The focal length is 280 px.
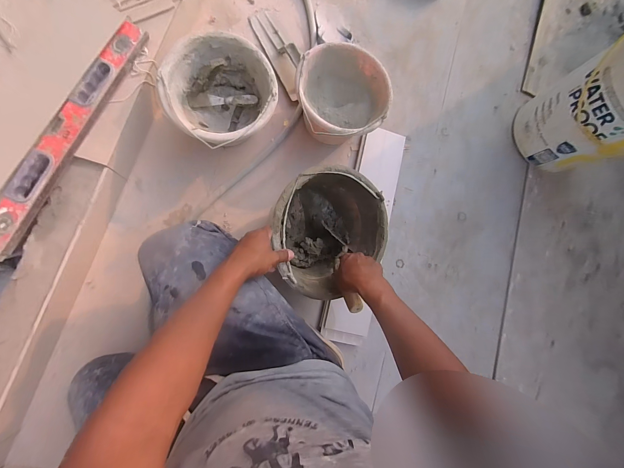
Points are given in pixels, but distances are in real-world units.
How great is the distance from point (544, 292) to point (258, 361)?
87.4 centimetres

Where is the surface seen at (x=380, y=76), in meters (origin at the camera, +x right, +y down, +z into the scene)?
(0.172, -0.396, 0.707)

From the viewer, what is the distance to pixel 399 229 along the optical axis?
0.818 m

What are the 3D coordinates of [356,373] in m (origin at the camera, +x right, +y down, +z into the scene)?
(0.117, 0.366, 0.741)

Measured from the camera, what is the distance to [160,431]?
27.3cm

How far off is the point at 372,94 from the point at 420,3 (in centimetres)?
48.1

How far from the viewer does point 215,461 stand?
0.269m

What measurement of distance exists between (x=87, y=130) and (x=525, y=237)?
3.998ft

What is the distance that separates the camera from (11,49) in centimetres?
62.2

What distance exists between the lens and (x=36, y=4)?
62.9cm

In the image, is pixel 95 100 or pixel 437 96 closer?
pixel 95 100

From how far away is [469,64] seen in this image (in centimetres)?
91.7

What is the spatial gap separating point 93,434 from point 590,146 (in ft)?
3.719

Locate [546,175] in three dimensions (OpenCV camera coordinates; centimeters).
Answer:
(74.2, -18.5, 89.2)

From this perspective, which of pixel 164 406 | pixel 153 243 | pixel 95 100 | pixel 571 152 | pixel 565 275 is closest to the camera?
pixel 164 406

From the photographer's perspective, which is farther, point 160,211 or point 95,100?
point 160,211

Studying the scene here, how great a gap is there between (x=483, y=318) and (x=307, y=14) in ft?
3.374

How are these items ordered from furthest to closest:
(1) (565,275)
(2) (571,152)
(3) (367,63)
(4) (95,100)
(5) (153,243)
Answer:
1. (1) (565,275)
2. (2) (571,152)
3. (3) (367,63)
4. (4) (95,100)
5. (5) (153,243)

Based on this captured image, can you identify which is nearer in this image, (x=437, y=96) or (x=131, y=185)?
(x=131, y=185)

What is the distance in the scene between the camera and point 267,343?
2.100 ft

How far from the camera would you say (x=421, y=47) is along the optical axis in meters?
0.901

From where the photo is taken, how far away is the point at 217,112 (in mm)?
730

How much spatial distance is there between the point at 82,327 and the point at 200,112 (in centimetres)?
58.9
